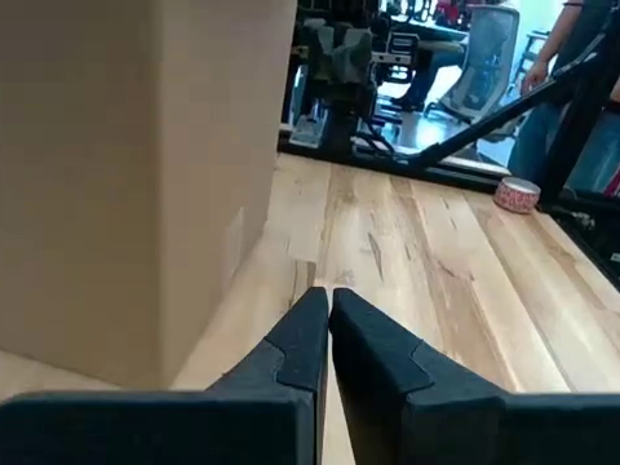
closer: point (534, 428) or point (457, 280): Point (534, 428)
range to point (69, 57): 155 millimetres
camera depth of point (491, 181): 691 millimetres
